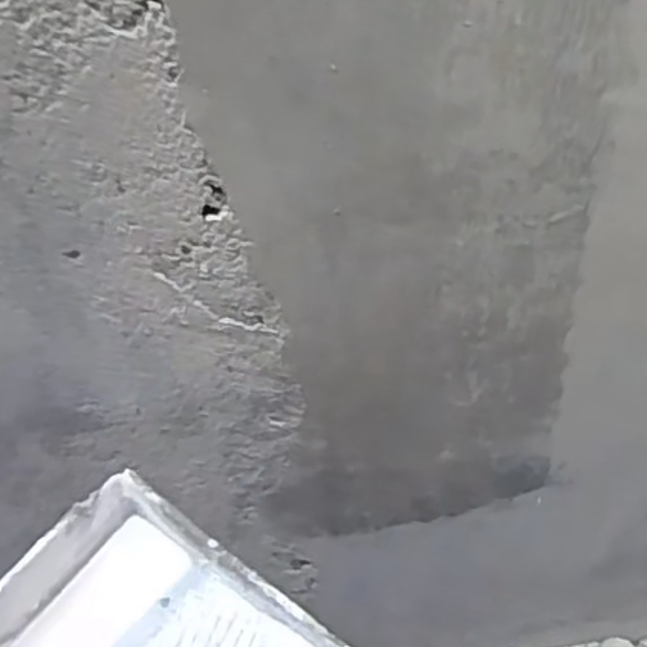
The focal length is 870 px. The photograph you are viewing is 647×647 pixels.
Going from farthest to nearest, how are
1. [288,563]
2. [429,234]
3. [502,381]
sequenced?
[288,563] → [502,381] → [429,234]

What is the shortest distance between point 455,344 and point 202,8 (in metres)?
0.371

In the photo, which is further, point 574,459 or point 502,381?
point 574,459

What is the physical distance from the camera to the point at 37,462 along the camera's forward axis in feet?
2.833

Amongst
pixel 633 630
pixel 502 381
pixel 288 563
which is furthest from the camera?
pixel 633 630

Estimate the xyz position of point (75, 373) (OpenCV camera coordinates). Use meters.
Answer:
(-0.203, 0.044, 0.742)

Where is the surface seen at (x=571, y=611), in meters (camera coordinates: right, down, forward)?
(0.402, 0.466, 1.350)

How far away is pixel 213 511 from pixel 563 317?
448 mm

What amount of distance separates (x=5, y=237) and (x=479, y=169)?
0.320 m

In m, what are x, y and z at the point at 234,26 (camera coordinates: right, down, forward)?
(-0.046, -0.158, 0.493)

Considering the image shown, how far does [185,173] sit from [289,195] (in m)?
0.068

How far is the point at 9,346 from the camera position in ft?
2.296

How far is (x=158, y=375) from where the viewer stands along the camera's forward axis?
757mm

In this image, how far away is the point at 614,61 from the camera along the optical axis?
0.527 metres

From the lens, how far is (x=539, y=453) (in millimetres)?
929

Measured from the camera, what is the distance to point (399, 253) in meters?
0.646

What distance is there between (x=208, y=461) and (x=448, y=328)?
30.0 cm

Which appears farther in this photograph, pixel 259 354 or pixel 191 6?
pixel 259 354

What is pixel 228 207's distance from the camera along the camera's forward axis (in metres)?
0.603

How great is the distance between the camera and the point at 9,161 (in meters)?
0.559

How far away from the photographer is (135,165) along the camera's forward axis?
57.1cm

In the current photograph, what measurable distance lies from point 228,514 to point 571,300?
1.526ft
